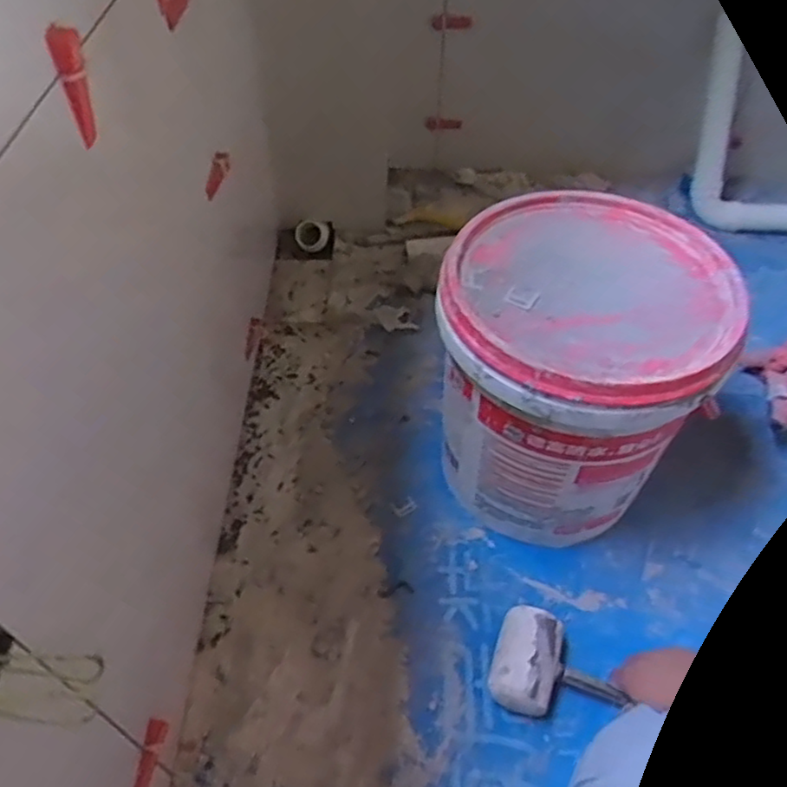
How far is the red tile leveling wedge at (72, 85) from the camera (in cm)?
46.6
